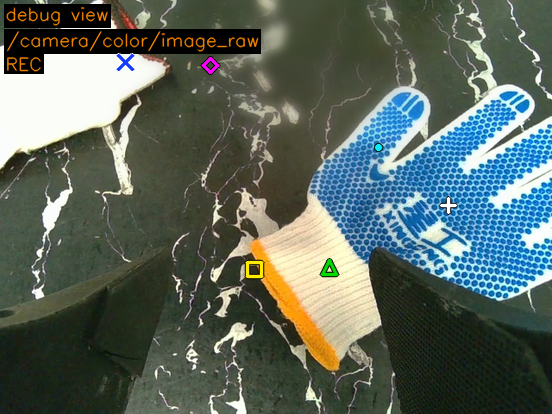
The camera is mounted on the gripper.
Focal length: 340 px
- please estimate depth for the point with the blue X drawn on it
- 0.233 m.
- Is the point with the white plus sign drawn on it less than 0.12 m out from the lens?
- no
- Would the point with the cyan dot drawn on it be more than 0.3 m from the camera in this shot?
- no
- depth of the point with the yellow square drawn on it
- 0.192 m or so.
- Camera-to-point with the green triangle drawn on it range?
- 0.180 m or so.
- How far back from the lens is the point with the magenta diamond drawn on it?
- I'd estimate 0.246 m.
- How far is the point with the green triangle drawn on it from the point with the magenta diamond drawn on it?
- I get 0.170 m.
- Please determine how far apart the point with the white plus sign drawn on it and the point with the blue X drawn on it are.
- roughly 0.231 m
